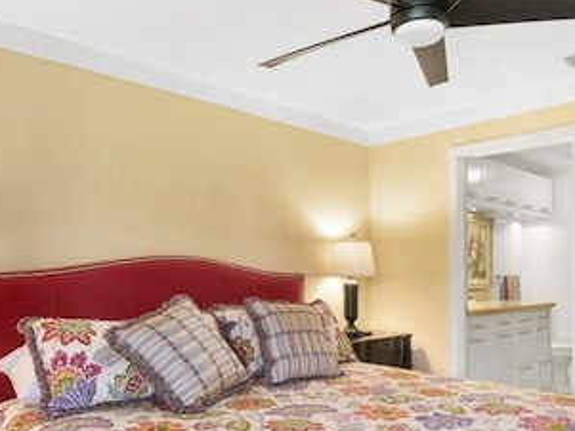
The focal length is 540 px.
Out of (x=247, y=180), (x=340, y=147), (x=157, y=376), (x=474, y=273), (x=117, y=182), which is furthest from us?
(x=474, y=273)

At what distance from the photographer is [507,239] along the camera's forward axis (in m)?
6.19

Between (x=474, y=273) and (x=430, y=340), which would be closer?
(x=430, y=340)

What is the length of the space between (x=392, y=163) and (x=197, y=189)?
5.88 ft

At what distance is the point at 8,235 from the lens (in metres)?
2.67

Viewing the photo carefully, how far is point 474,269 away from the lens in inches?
219

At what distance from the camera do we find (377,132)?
4.57 metres

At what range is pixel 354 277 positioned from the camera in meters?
4.11

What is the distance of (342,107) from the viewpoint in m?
4.03

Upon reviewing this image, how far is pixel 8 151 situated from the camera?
107 inches

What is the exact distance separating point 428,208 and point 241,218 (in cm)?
150

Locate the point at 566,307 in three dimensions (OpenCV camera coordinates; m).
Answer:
(3.16, 1.05, 5.90)

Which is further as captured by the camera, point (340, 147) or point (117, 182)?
point (340, 147)

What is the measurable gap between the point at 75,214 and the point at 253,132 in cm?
136

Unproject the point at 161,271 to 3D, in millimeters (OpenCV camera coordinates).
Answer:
(-707, 328, 3068)

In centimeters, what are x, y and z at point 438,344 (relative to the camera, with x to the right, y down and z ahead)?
(116, 99, 402)

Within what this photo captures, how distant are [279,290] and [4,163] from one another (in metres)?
1.77

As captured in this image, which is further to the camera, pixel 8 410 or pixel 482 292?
pixel 482 292

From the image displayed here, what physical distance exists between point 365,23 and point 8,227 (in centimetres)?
199

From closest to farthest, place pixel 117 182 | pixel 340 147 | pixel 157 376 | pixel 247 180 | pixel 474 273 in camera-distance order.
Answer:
pixel 157 376
pixel 117 182
pixel 247 180
pixel 340 147
pixel 474 273

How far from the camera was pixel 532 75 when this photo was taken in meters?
3.36

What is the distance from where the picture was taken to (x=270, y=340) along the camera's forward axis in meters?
2.53

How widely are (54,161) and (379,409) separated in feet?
6.66
